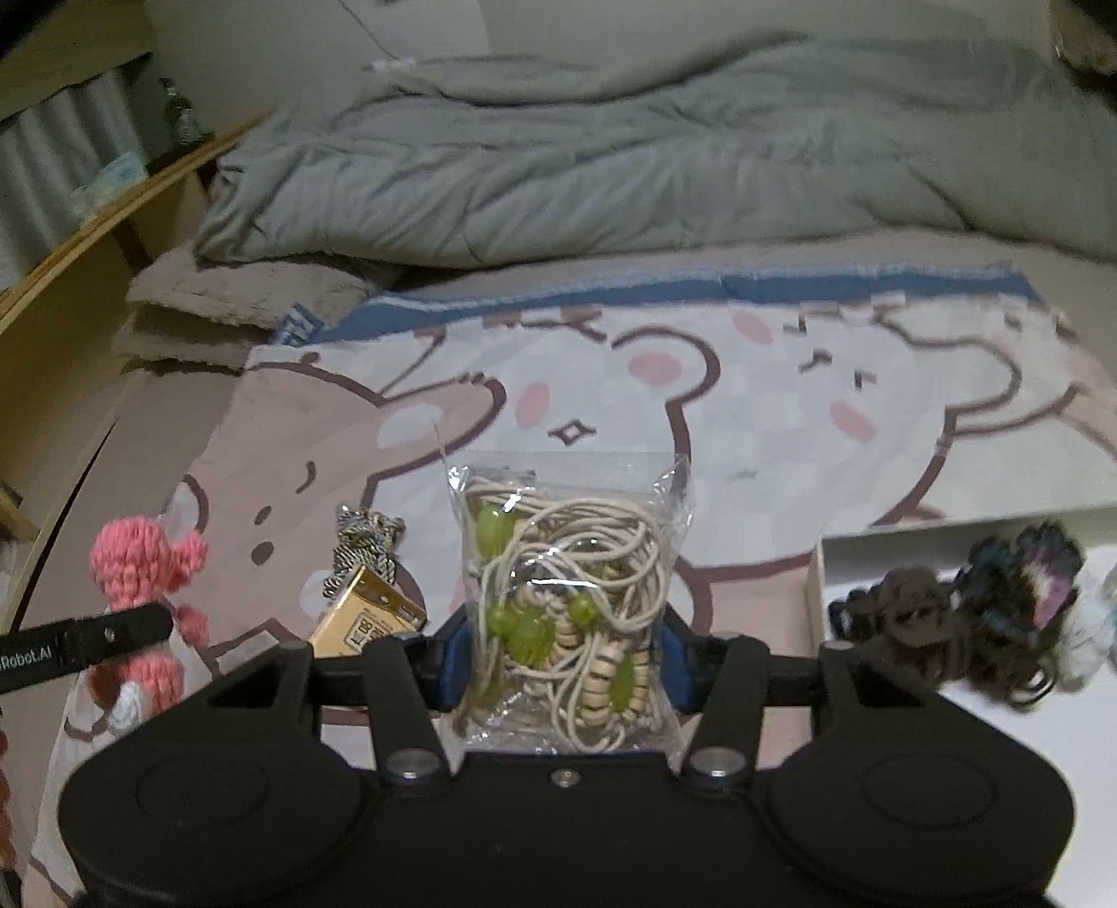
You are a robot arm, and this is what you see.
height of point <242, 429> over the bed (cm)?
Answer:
about 2.0 cm
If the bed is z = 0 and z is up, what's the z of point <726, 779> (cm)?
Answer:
about 21.7 cm
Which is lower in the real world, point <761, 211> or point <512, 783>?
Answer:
point <761, 211>
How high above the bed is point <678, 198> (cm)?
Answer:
about 3.7 cm
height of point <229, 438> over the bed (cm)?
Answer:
about 2.2 cm
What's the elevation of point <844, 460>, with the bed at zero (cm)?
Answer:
about 0.0 cm
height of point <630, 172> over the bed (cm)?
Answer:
about 6.9 cm
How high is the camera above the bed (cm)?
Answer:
about 28.1 cm
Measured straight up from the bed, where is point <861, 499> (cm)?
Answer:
about 0.0 cm
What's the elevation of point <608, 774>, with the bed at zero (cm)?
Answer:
about 21.8 cm
